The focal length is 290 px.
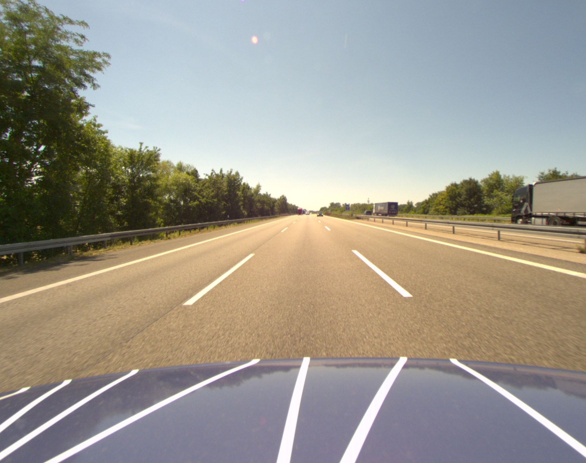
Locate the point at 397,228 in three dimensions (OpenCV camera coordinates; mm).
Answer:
(7978, -235, 21437)

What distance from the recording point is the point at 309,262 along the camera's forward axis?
364 inches

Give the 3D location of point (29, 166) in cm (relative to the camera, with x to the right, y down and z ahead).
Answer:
(-1225, -307, 1385)

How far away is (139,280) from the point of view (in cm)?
768

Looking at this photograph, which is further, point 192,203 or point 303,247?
point 192,203

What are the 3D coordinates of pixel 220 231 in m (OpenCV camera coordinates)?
(-6.44, -0.03, 26.27)

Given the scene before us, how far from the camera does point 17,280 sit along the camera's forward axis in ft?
27.9

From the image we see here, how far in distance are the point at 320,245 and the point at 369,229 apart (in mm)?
9494

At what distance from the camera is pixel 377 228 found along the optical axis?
876 inches

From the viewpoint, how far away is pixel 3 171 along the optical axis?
12.4 metres

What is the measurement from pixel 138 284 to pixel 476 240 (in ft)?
45.1

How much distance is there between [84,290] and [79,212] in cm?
1238

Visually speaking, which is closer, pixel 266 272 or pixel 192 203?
pixel 266 272

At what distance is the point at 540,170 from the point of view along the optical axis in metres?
38.5

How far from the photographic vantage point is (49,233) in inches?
602

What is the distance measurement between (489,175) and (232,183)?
48.4 meters

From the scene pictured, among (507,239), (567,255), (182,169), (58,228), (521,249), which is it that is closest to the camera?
(567,255)

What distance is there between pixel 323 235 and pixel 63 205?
14.3 meters

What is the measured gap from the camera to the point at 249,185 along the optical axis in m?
72.1

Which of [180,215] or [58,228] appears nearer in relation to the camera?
[58,228]

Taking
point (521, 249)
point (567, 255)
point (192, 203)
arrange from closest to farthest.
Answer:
point (567, 255), point (521, 249), point (192, 203)

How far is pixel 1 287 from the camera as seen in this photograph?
25.3ft

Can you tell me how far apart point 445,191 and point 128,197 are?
6459cm
